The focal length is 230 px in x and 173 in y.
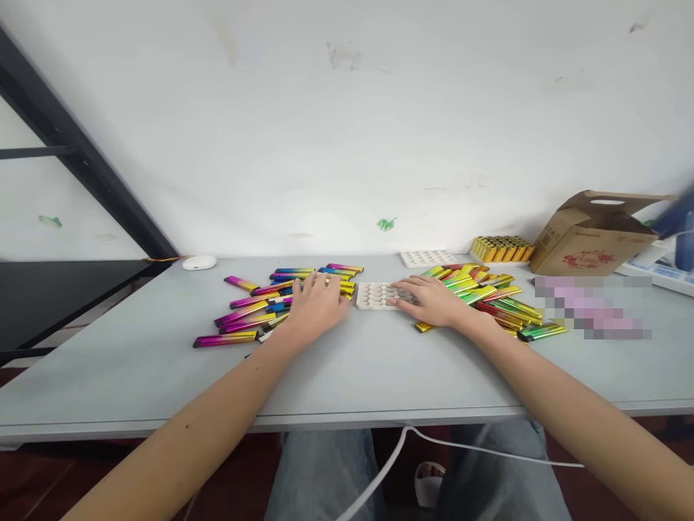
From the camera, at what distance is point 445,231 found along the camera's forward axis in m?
0.513

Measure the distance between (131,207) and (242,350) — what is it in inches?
17.46

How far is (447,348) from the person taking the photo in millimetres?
303

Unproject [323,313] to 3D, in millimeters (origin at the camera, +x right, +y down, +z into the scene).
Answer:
(-30, 96, 321)

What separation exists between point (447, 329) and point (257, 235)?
0.476 meters

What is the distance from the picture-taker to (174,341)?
0.363m

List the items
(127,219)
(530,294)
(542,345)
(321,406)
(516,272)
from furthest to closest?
(127,219) → (516,272) → (530,294) → (542,345) → (321,406)

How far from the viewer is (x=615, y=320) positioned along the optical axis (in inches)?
12.69

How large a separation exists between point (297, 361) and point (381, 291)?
20.2cm

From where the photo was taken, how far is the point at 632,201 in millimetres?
355

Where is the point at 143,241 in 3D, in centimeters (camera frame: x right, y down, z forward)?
(-43.4, -5.4, 55.1)

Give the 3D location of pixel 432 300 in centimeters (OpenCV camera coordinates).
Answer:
(12.8, 7.8, 32.9)

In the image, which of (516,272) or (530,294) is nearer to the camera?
(530,294)

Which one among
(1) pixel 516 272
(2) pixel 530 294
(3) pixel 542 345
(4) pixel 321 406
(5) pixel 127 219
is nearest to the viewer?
(4) pixel 321 406

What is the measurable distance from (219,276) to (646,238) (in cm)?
79.1

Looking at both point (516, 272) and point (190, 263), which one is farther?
point (190, 263)

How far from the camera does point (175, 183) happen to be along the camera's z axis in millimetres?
505

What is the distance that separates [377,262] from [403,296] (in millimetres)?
146

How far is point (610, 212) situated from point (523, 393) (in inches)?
17.94

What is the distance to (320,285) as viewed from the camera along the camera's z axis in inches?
14.36

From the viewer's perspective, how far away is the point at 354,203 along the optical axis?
19.77 inches

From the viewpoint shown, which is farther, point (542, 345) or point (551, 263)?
point (551, 263)

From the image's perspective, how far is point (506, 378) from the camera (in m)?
0.248
